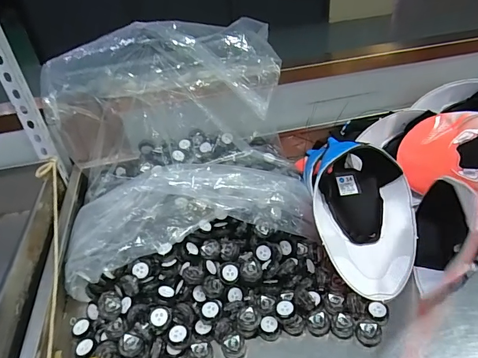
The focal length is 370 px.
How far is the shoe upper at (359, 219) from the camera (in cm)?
50.0
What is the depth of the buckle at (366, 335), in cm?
43.0
